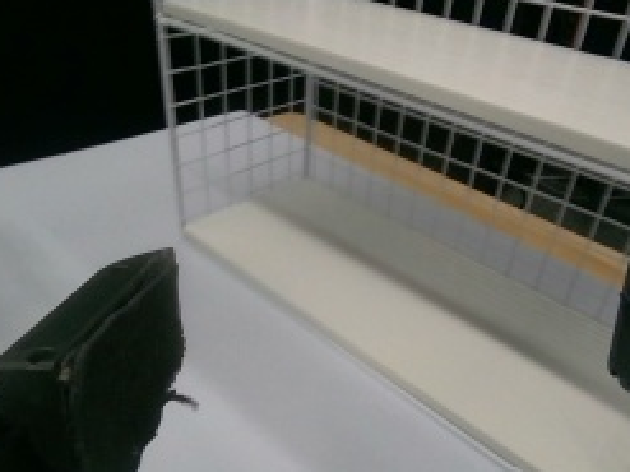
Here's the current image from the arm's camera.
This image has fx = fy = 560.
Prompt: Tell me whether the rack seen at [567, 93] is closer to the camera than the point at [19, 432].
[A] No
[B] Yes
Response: [A]

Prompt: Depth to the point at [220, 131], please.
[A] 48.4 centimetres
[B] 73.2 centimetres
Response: [B]

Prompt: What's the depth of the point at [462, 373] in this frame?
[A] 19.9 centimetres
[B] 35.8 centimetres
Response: [B]

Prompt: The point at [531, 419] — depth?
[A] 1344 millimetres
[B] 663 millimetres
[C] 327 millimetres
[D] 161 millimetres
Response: [C]

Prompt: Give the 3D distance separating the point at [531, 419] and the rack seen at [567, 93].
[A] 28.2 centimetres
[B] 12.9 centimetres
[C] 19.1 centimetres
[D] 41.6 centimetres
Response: [C]

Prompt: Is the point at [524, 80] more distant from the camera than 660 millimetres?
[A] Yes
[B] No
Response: [B]

